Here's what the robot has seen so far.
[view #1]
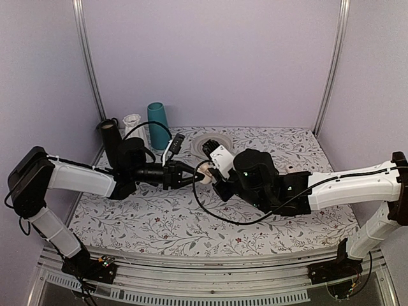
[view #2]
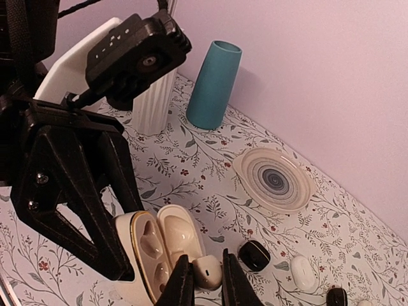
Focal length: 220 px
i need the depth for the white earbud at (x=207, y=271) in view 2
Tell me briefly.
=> Somewhere near 0.080 metres.
